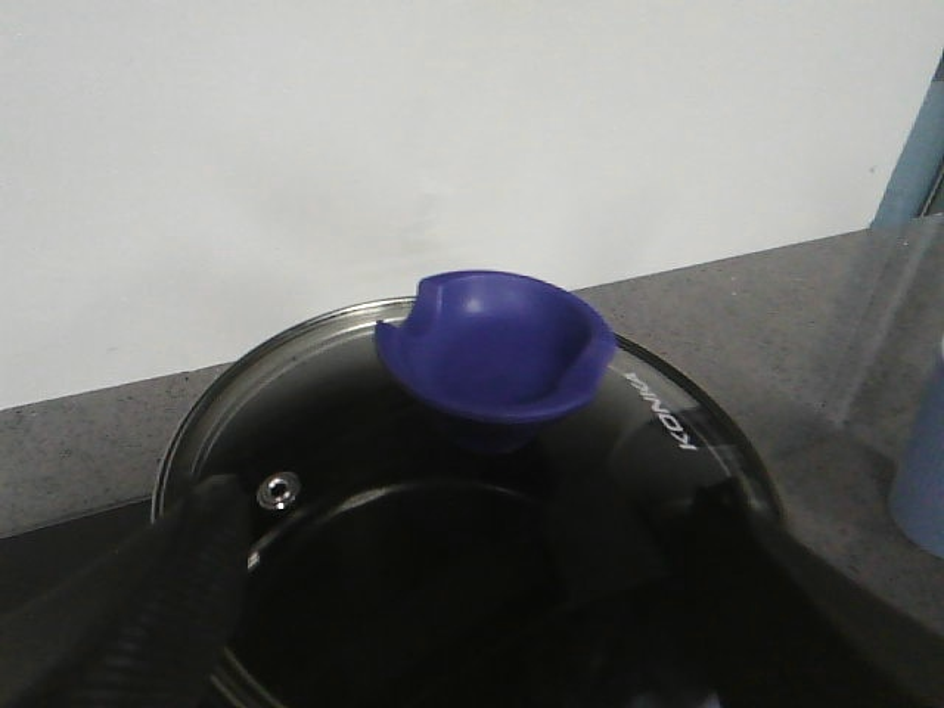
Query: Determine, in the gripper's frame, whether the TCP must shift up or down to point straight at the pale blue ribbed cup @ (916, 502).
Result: It's down.
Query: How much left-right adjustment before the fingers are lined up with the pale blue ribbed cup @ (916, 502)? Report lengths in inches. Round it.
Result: Just about 10 in to the right.
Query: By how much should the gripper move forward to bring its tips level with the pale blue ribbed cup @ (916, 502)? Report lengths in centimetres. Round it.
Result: I'd say 23 cm.
